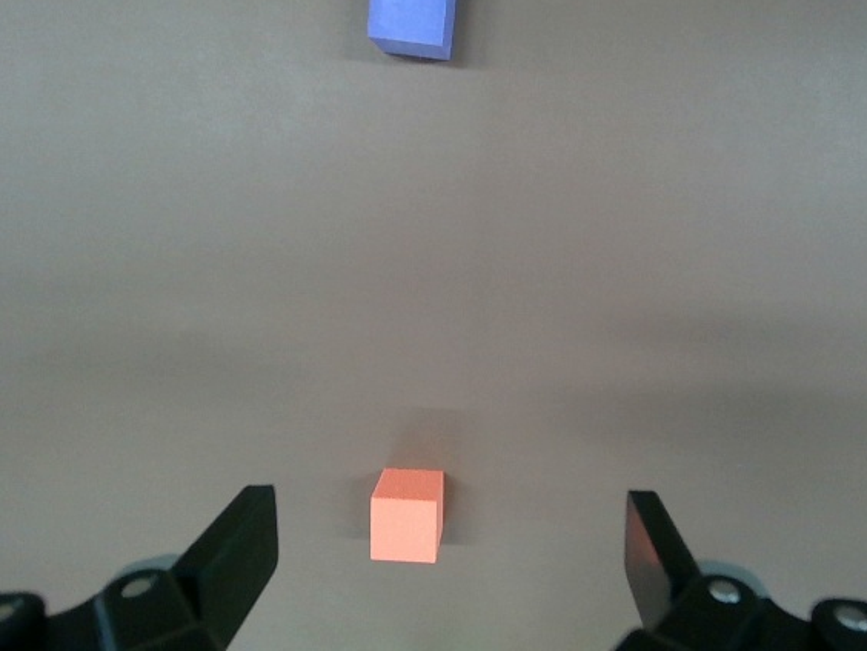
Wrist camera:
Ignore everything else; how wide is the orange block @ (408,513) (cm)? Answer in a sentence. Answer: For the orange block @ (408,513), the width is 6.6 centimetres.
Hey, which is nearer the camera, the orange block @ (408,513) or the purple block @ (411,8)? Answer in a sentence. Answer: In the comparison between the orange block @ (408,513) and the purple block @ (411,8), the closer to the camera is the purple block.
